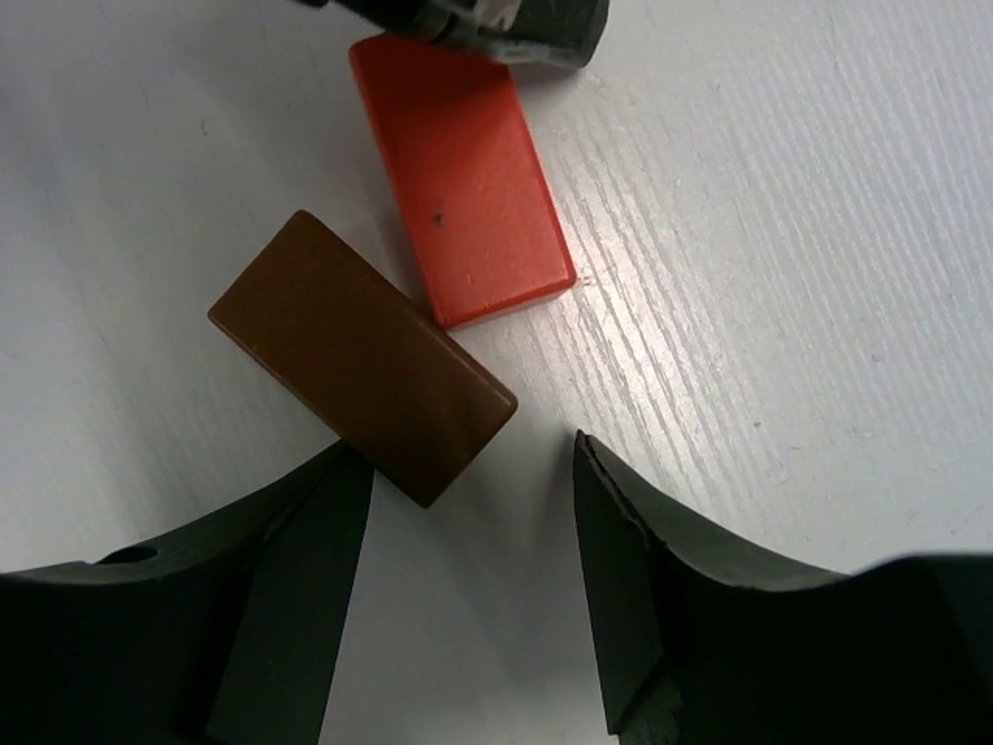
The red-orange block at (461,177) lies at roughly 120 millimetres from the camera.
Aligning the TCP with the brown block at (360,357) requires a shift to the left.
